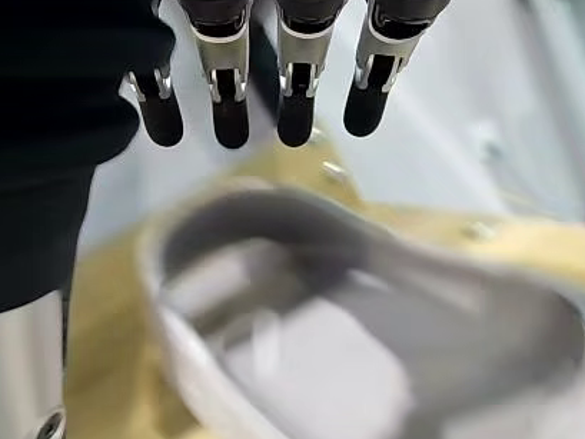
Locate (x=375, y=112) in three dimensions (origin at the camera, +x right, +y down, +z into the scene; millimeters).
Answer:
(28, -36, 155)

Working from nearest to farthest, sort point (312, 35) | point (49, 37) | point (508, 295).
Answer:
point (49, 37) < point (508, 295) < point (312, 35)

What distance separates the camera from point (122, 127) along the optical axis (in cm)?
6.0

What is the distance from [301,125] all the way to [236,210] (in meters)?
0.06

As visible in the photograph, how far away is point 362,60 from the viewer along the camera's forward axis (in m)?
0.15

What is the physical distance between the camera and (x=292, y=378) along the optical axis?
0.09 m

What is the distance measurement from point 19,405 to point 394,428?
0.193 ft

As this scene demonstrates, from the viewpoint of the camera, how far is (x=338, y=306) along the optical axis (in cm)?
9.8

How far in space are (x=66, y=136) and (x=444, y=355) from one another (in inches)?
2.74

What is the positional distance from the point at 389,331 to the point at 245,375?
0.03 metres

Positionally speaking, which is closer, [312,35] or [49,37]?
[49,37]

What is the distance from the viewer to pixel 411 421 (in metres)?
0.07

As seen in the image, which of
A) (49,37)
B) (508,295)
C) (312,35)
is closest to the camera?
(49,37)

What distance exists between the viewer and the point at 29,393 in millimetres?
69

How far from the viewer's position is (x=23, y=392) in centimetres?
6.8

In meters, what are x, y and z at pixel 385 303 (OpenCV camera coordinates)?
(0.019, 0.018, 0.095)

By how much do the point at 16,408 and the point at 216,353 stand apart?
0.04 metres

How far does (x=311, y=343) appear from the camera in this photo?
93mm

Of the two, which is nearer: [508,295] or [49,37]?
[49,37]

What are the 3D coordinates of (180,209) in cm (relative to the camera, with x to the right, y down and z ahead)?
(-4.3, -0.4, 17.1)

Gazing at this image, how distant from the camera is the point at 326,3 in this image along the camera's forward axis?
11.3 cm

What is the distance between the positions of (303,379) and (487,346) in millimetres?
34

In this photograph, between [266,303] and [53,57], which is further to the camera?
[266,303]
